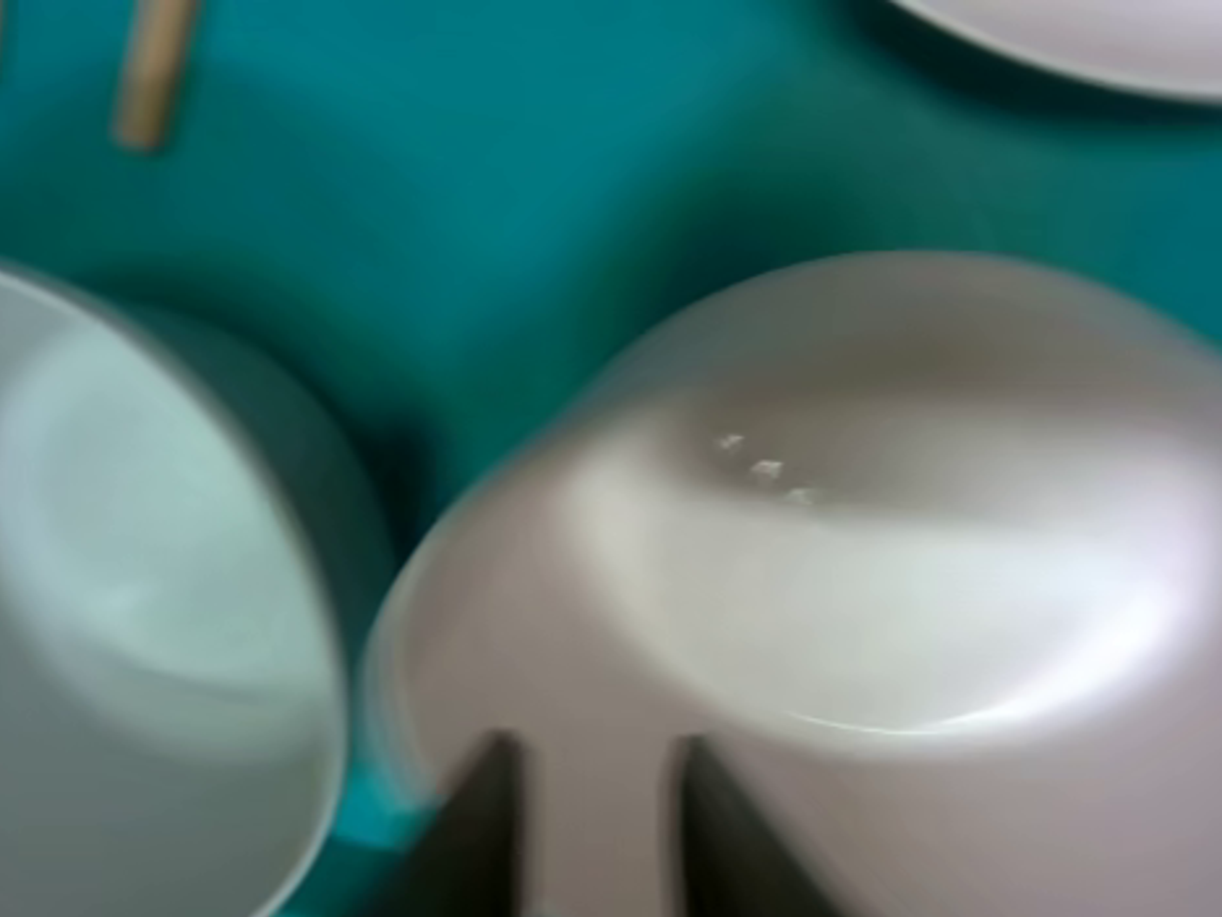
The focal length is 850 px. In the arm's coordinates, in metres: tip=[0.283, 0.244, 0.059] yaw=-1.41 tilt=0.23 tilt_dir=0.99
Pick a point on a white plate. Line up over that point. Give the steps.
White plate: pixel (1210, 50)
Spot straight below the gripper: (642, 614)
Error right in the image ≈ 0.071 m
Error up in the image ≈ 0.083 m
Image right, in the arm's axes = (cos(yaw), sin(yaw)) = (cos(-1.41), sin(-1.41)) = (0.160, -0.987)
Image up, in the arm's axes = (-sin(yaw), cos(yaw)) = (0.987, 0.160)
Move = error right × image right + error up × image up = 0.071 × (0.160, -0.987) + 0.083 × (0.987, 0.160) = (0.093, -0.057) m
Target = tip + move = (0.283, 0.244) + (0.093, -0.057) = (0.376, 0.187) m
Distance to move = √(0.093² + (-0.057)²) = 0.109 m
Lined up to begin with (within 0.02 m)? 0.109 ≥ 0.02, so no
